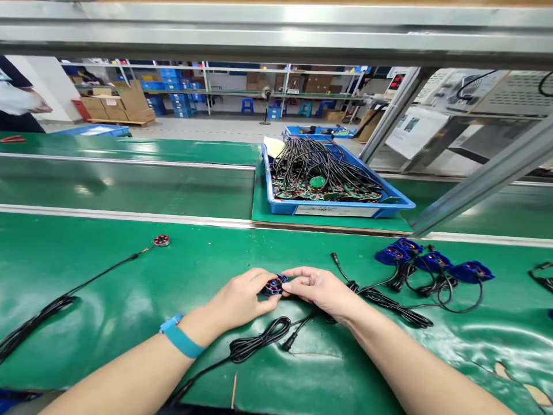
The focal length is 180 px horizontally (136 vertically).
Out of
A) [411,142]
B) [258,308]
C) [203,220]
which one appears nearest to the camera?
[258,308]

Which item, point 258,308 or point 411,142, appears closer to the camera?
point 258,308

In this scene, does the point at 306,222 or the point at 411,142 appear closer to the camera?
the point at 306,222

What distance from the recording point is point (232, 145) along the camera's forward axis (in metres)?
1.031

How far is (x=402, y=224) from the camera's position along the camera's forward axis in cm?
57.1

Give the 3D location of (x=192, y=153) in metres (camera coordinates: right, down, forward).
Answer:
(-0.497, -0.424, 0.999)

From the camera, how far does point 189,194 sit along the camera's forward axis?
624mm

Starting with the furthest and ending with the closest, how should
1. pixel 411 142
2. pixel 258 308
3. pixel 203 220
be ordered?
pixel 411 142 > pixel 203 220 > pixel 258 308

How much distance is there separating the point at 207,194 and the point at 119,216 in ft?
0.938

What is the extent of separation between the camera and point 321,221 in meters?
0.528

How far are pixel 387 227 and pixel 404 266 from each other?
132mm

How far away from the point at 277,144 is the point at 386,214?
1.881 ft

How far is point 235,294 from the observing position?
287 millimetres

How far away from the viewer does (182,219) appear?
0.511 metres

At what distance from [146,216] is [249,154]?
75.4 centimetres

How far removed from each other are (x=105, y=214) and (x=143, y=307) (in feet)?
1.338

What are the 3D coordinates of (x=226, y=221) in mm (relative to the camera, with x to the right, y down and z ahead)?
(-153, 58, 525)

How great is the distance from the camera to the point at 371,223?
1.797 ft

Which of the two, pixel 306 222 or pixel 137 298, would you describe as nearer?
pixel 137 298

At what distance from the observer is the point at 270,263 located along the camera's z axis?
427mm

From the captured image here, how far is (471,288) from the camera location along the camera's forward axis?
47.5cm

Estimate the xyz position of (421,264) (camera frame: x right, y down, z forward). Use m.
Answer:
(0.344, 0.183, 0.496)

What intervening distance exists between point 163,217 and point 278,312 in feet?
1.440
